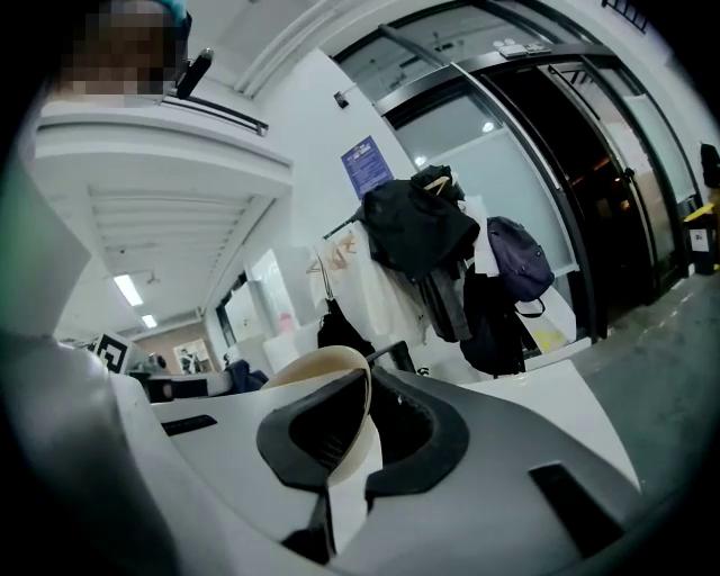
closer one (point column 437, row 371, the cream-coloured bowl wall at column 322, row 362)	cream-coloured bowl wall at column 322, row 362
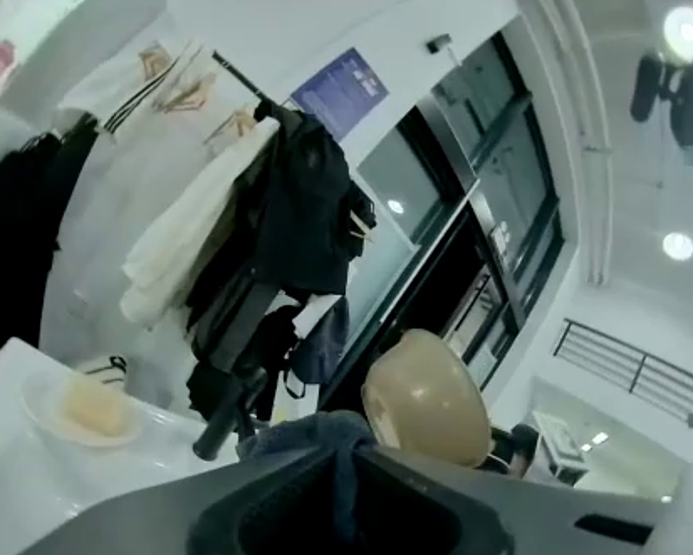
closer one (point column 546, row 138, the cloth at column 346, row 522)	cloth at column 346, row 522
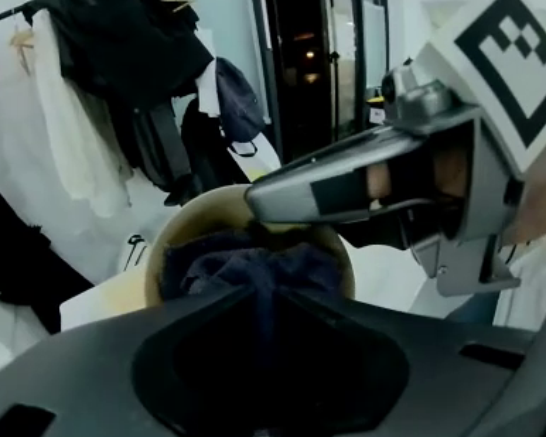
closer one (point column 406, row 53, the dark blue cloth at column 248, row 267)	dark blue cloth at column 248, row 267
